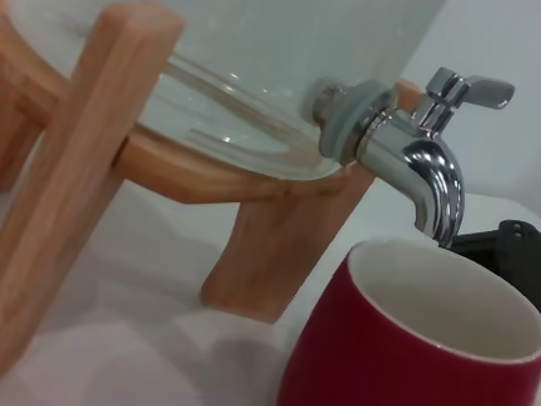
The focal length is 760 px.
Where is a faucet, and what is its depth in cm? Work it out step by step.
Position in the image: (395, 144)
Endpoints: (314, 99), (454, 156)
Apparent size = sqrt((454 - 314)**2 + (156 - 99)**2) = 151 px
Actual size ~ 5.1 cm
Distance = focal length * actual size / apparent size = 760 * 5.1 / 151 = 25.7 cm
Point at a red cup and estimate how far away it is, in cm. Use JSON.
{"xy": [412, 376], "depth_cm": 23.8}
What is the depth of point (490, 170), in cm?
82.1
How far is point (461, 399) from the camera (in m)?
0.236
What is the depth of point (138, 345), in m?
0.311
